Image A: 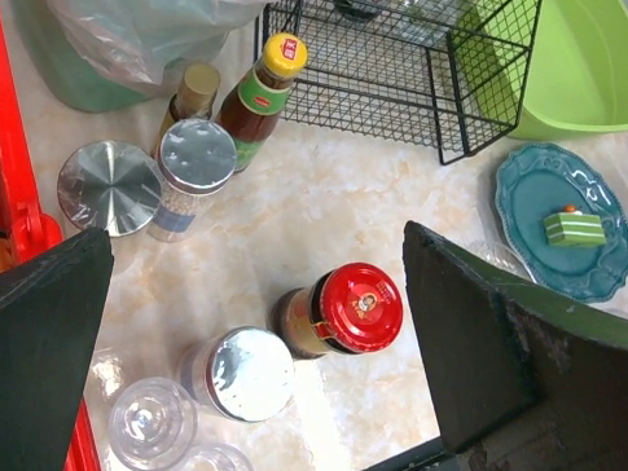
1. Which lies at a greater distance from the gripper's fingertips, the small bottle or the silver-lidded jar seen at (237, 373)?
the small bottle
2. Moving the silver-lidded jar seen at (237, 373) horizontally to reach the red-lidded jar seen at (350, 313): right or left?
right
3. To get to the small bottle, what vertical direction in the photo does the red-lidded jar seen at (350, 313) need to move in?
up
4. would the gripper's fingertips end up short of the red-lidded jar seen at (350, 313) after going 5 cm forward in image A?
yes
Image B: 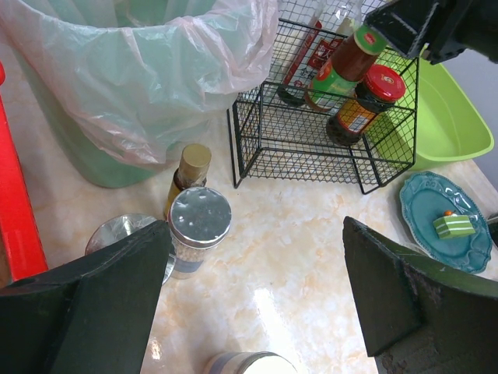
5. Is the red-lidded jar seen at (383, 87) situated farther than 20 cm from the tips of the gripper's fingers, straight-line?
yes
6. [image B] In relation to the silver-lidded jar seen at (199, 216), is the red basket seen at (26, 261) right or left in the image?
left
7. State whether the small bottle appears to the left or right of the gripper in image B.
left
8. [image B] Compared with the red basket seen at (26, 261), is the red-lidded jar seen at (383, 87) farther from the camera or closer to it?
farther
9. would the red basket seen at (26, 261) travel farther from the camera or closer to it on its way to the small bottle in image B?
farther
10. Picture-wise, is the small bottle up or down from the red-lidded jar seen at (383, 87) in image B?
down
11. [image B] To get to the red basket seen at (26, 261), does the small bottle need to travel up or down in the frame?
down
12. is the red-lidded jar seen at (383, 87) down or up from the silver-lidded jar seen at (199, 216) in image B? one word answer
up
